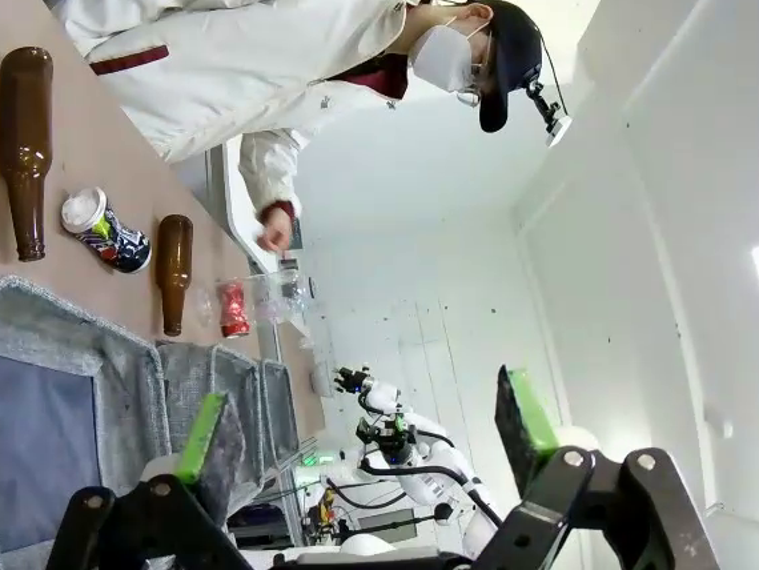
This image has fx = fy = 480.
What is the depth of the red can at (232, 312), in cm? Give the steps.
True size ≈ 12.1 cm
Edge pixels: (227, 282), (237, 337)
Size in pixels = sqrt((237 - 227)^2 + (337 - 282)^2) = 56 px
Depth = focal length * true size / size in pixels = 480 * 12.1 / 56 = 103.7 cm
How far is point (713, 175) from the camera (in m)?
1.703
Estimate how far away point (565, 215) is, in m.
3.109
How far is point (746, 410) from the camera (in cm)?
157.6
